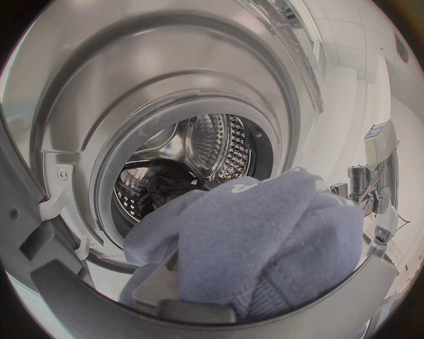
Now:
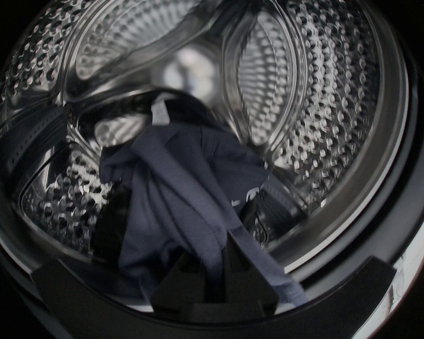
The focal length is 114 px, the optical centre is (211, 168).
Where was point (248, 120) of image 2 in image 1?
[201, 160]
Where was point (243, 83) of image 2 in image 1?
[194, 146]
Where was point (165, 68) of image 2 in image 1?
[160, 148]
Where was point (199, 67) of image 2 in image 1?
[174, 145]
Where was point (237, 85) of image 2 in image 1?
[191, 148]
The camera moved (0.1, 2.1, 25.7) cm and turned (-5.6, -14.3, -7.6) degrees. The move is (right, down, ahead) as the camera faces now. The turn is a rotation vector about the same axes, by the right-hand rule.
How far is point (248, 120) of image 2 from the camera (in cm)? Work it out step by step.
Same point in image 1: (201, 160)
Lens distortion: too large to triangulate
Depth ≈ 22.1 cm
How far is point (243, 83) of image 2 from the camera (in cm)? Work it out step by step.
Same point in image 1: (194, 146)
Lens distortion: too large to triangulate
Depth ≈ 16.4 cm
